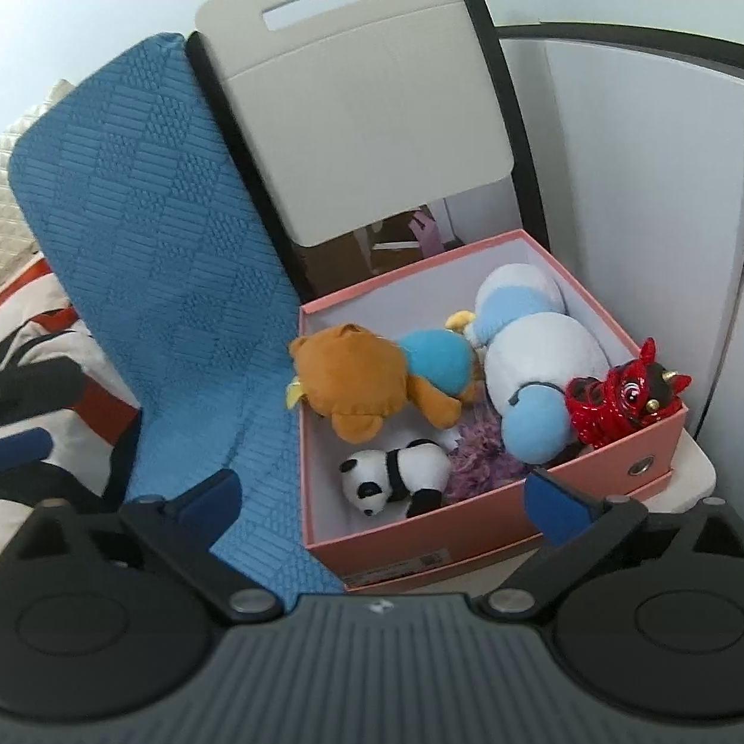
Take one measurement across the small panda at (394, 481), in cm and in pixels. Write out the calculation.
Real size ≈ 10.3 cm
Endpoints: (342, 492), (450, 471)
Apparent size = √((450 − 342)² + (492 − 471)²) = 110 px
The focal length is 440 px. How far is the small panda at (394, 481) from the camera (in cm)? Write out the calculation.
Distance from the camera = focal length × real size / apparent size = 440 × 10.3 / 110 = 41.2 cm
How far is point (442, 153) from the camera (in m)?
0.471
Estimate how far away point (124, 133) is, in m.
0.424
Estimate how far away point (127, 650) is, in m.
0.042
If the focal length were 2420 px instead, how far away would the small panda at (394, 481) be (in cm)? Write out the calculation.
Distance from the camera = focal length × real size / apparent size = 2420 × 10.3 / 110 = 226.6 cm
